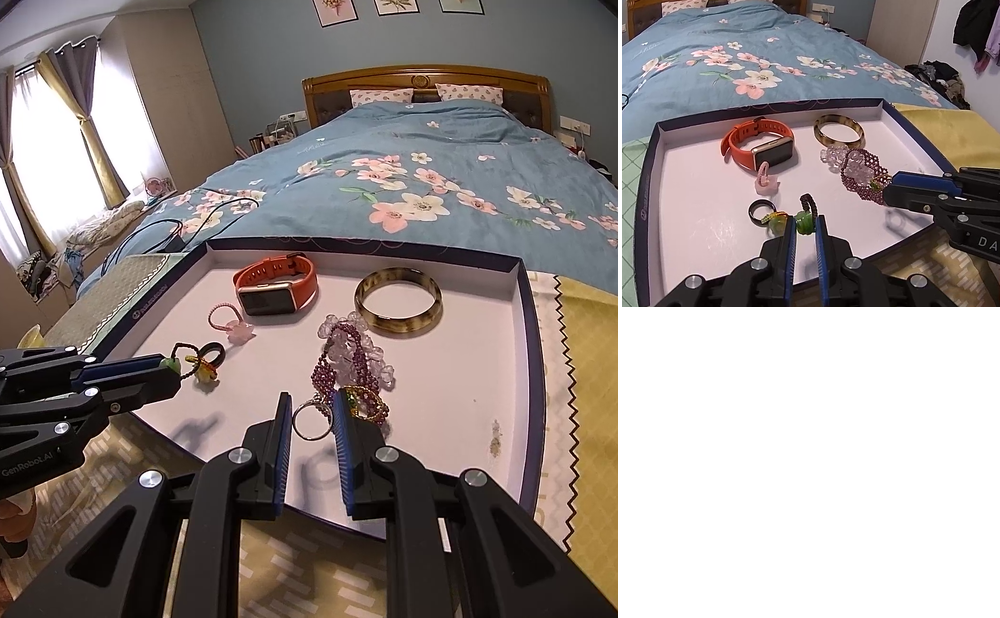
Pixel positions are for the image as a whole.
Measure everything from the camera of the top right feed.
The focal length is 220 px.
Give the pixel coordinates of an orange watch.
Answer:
(764, 143)

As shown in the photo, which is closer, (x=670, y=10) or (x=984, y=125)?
(x=984, y=125)

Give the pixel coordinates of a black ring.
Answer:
(760, 211)

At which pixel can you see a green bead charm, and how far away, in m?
(804, 222), 0.120 m

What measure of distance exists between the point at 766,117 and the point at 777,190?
9.6 cm

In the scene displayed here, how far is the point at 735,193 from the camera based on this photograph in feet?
0.575

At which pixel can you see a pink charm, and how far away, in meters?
[765, 180], 0.178 meters

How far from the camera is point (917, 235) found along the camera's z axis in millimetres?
140

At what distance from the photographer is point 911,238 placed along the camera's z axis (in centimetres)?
13.8

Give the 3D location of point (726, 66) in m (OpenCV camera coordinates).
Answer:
(-0.218, -0.231, 0.498)

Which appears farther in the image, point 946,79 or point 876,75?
point 946,79

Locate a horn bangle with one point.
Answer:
(838,129)

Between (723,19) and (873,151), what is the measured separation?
163.7 centimetres

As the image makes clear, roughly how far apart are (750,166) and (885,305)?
0.163m

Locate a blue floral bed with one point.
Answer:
(750, 58)

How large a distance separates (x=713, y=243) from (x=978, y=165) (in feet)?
1.229

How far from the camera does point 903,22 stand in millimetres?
1766

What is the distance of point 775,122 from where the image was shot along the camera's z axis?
0.757ft

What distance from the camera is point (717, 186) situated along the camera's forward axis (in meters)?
0.178

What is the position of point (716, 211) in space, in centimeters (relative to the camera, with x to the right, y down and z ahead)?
(-7.7, 4.6, 16.0)

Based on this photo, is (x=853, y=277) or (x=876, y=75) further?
(x=876, y=75)

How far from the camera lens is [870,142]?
0.861 ft

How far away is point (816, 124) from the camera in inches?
9.91
